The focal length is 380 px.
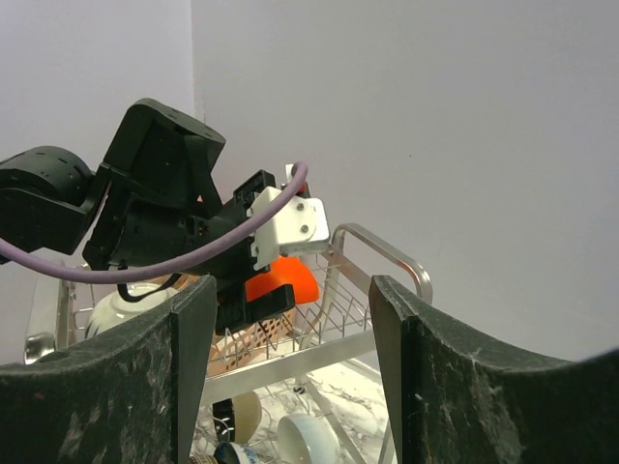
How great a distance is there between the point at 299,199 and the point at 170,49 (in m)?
0.732

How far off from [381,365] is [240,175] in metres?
0.878

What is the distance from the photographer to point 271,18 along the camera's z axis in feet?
2.506

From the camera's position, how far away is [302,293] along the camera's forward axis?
0.454m

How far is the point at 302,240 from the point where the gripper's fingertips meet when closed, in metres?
0.146

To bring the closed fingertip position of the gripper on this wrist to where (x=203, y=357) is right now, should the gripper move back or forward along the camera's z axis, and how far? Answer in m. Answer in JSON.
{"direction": "back", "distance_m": 0.024}

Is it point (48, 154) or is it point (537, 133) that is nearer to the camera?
point (48, 154)

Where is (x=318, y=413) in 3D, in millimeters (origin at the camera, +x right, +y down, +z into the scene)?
(14, 355, 750)

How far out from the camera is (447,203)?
0.684 meters

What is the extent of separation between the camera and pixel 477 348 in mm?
75

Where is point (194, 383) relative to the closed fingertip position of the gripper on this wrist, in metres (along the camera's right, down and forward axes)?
(-0.029, 0.027, -0.034)

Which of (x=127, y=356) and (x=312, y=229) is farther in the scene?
(x=312, y=229)

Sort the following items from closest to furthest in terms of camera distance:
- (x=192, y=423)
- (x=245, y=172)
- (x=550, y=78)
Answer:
(x=192, y=423) < (x=550, y=78) < (x=245, y=172)

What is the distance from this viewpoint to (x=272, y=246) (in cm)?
30.0

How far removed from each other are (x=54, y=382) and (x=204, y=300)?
0.075 metres

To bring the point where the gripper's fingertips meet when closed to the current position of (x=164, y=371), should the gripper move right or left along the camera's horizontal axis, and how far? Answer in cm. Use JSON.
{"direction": "left", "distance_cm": 2.9}

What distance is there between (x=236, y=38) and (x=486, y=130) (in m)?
0.561

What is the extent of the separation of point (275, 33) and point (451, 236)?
21.01 inches

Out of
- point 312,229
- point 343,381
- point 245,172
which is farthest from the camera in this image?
point 245,172

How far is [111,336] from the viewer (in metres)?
0.087

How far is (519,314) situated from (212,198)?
0.609 metres

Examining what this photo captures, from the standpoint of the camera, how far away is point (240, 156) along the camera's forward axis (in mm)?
939

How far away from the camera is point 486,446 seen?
0.061m

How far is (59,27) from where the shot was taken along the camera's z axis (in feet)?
2.175

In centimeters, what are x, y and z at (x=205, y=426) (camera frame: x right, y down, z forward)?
(-19.5, 35.6, 69.7)

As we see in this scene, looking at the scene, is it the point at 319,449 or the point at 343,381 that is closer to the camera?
the point at 319,449

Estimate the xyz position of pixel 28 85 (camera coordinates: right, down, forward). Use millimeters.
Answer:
(-489, -256, 650)
